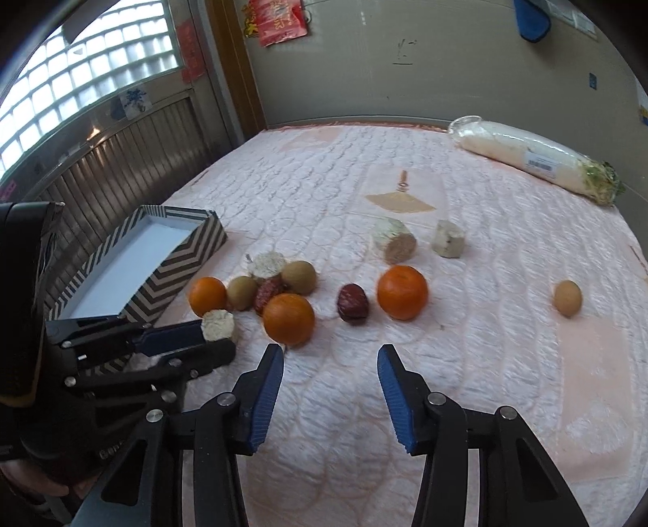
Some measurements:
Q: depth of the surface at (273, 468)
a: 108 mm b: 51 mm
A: a
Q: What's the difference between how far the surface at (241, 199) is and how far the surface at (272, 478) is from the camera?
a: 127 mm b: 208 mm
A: b
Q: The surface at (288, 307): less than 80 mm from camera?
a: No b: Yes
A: a
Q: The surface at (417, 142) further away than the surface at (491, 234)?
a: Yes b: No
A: a
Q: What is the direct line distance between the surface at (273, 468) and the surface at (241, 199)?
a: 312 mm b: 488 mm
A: a
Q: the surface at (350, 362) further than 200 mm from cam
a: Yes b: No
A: b
